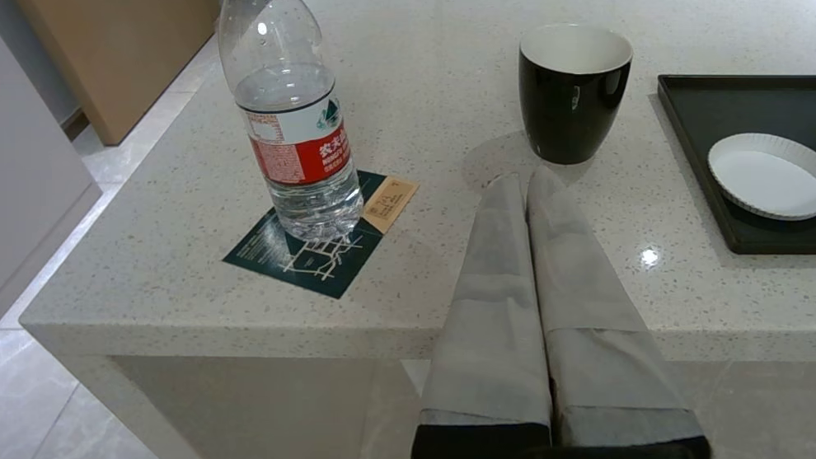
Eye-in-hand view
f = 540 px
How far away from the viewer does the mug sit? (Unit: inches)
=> 18.9
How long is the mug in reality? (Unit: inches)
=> 4.9
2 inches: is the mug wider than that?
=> yes
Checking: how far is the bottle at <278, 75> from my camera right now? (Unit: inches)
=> 12.4
